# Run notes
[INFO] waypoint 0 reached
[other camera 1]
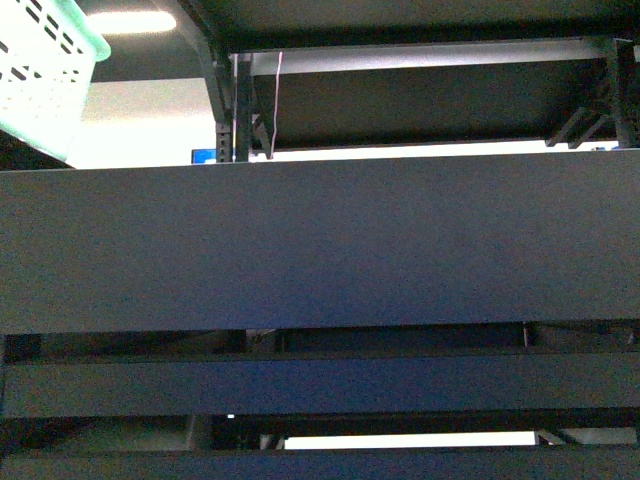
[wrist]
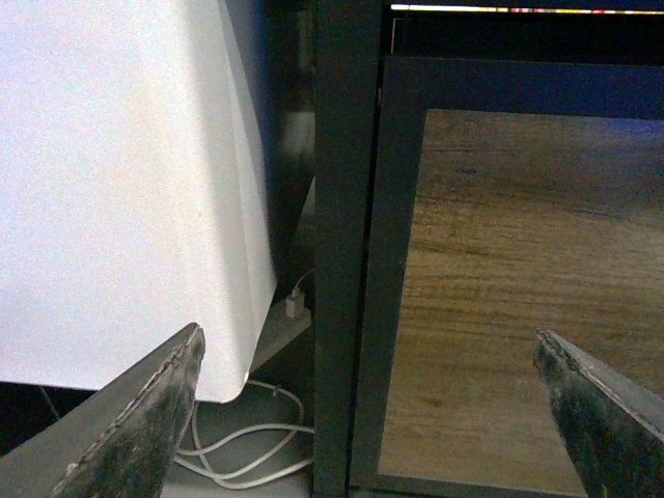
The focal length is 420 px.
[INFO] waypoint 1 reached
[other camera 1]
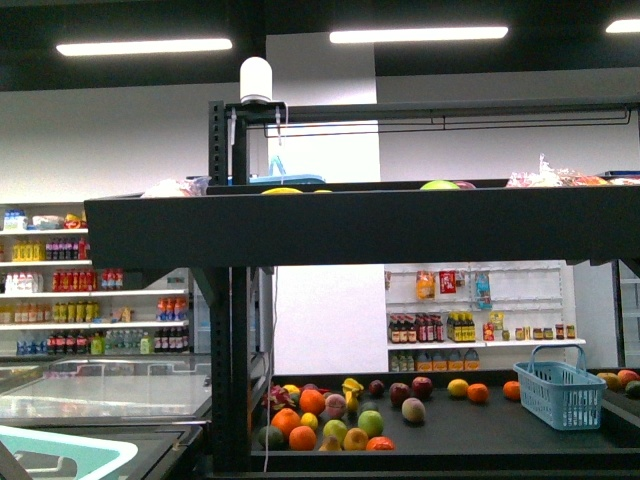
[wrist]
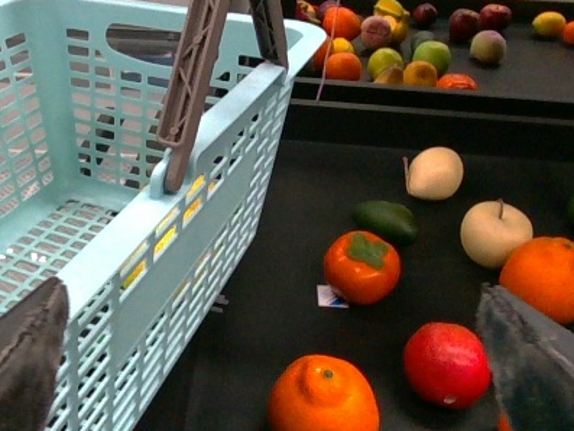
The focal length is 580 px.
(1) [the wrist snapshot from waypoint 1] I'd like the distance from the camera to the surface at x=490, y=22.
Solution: approx. 158.6 centimeters
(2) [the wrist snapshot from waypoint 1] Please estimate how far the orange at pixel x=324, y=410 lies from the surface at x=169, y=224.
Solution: approx. 27.8 centimeters
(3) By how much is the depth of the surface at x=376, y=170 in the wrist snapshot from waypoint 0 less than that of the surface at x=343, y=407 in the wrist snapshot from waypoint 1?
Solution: 21.3 centimeters
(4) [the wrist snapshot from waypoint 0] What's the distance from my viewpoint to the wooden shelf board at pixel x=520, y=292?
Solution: approx. 33.8 centimeters
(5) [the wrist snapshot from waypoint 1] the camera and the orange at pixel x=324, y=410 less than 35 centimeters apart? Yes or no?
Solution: no
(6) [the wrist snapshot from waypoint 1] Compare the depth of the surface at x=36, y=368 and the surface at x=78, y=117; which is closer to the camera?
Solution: the surface at x=36, y=368
